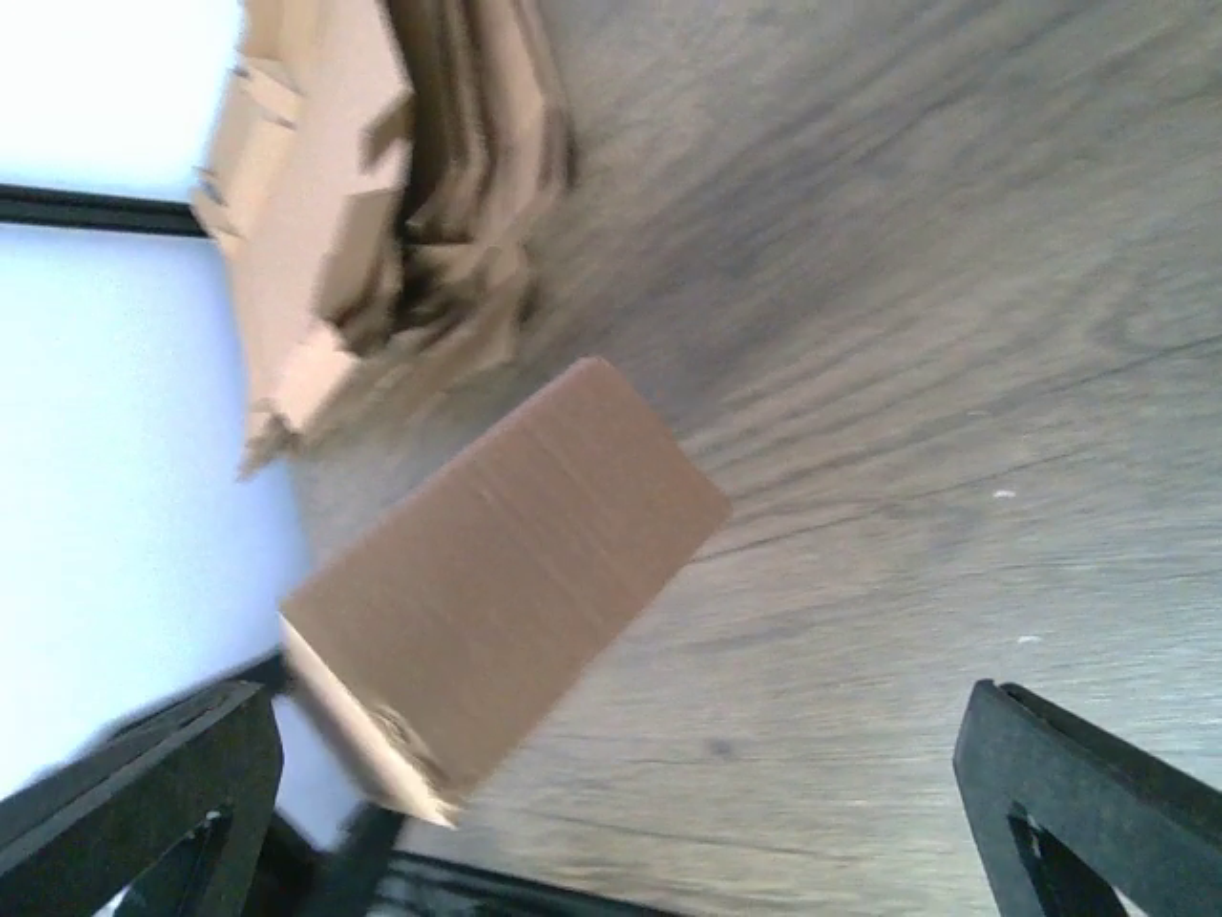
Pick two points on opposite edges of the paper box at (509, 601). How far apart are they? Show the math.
Physical span ≈ 5.0 cm
Edges: (417, 490), (576, 680)
Span in pixels = √((576 - 417)² + (680 - 490)²) = 248 px
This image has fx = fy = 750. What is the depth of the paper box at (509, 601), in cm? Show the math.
Depth = focal length · physical span / span in pixels = 750 · 5.0 / 248 = 15.1 cm
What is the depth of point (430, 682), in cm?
14.0
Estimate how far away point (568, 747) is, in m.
0.457
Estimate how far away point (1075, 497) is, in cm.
23.0
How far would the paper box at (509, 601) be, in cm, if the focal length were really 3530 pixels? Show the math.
Depth = focal length · physical span / span in pixels = 3530 · 5.0 / 248 = 71.2 cm
